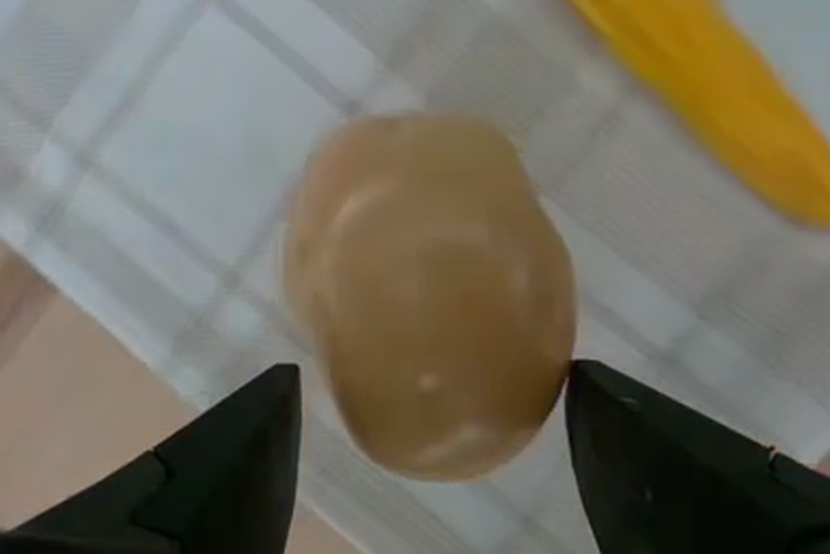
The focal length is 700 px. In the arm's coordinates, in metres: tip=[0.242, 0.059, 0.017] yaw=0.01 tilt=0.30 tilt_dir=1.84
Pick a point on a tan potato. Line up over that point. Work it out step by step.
Tan potato: pixel (430, 294)
Spot straight below the gripper: (418, 393)
Offset right in the picture: about 0.002 m
Offset up in the picture: about 0.017 m
Picture right, in the arm's axes = (cos(yaw), sin(yaw)) = (cos(0.01), sin(0.01)) = (1.000, 0.010)
Picture up, in the arm's axes = (-sin(yaw), cos(yaw)) = (-0.010, 1.000)
Move = offset right * picture right + offset up * picture up = 0.002 * (1.000, 0.010) + 0.017 * (-0.010, 1.000) = (0.002, 0.017) m
Target = tip + move = (0.242, 0.059) + (0.002, 0.017) = (0.244, 0.076) m
Length of the move = sqrt(0.002^2 + 0.017^2) = 0.017 m
Lined up already (within 0.02 m)? 0.017 < 0.02, so yes
